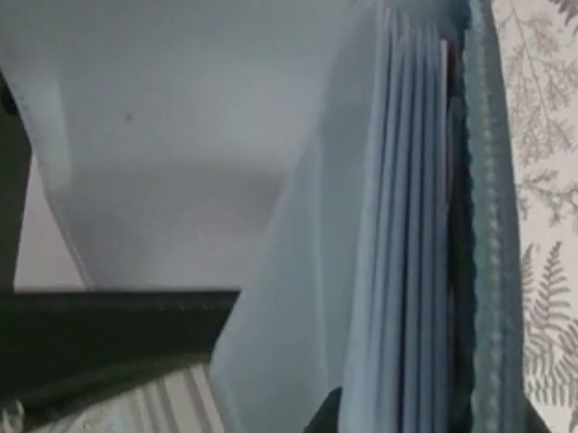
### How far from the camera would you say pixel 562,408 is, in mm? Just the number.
428

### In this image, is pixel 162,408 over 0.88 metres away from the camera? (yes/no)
No.

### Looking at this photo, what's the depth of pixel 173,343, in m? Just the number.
0.118

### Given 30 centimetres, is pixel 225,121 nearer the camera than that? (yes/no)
Yes.

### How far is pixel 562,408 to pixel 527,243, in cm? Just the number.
10.8

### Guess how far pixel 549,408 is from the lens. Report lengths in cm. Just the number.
43.4

